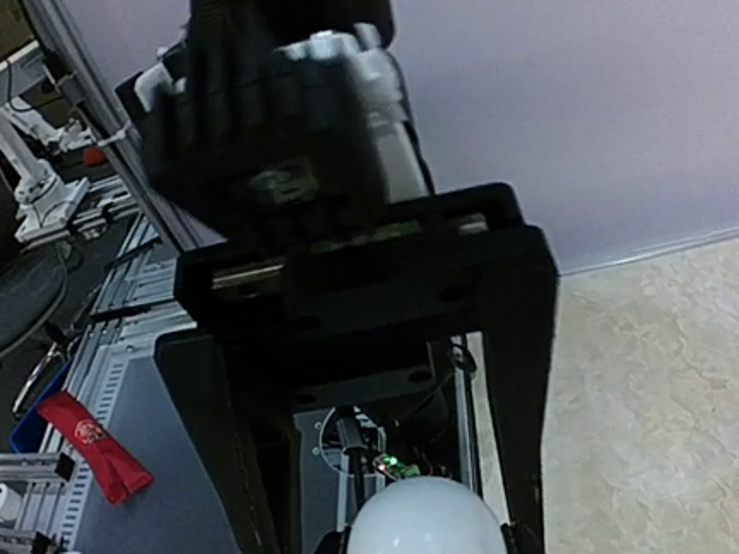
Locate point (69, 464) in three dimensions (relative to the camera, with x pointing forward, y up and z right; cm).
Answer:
(65.7, -23.9, -38.6)

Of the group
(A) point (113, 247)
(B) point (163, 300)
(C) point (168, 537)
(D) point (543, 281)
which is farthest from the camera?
(A) point (113, 247)

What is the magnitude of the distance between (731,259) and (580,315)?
0.618ft

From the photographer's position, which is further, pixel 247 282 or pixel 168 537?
pixel 168 537

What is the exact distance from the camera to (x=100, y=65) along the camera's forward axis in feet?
1.734

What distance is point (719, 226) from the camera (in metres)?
0.627

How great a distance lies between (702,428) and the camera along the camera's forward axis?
449mm

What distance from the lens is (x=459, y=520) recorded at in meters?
0.075

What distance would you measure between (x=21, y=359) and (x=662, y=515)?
2643 mm

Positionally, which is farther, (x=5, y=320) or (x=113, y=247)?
(x=5, y=320)

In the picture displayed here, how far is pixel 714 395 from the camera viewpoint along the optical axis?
0.464 m

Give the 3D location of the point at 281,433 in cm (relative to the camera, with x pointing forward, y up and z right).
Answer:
(17.9, -4.9, -2.8)

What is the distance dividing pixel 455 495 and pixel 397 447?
0.451 metres

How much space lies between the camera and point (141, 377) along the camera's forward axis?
29.10 inches

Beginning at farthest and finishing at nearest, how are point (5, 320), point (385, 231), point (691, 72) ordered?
point (5, 320)
point (691, 72)
point (385, 231)

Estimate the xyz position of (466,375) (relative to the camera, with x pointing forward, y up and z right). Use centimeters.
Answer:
(56.9, -9.8, 9.5)

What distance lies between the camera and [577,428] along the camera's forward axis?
49.9 cm

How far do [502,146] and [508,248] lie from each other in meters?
0.457

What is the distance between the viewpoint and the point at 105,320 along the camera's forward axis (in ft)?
2.826

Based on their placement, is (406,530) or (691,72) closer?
(406,530)

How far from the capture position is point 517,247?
0.144 metres

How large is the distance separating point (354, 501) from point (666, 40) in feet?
1.737

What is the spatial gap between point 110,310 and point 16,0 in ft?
1.759
